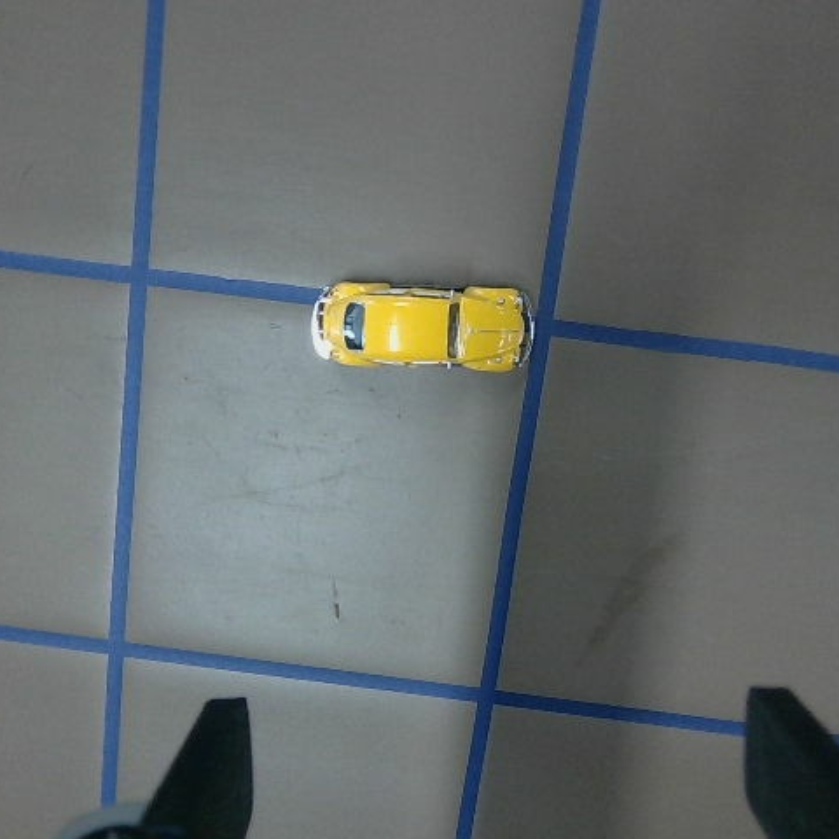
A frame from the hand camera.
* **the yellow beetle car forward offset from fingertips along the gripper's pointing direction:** 0.288 m
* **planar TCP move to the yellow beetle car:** Left by 0.048 m and up by 0.079 m
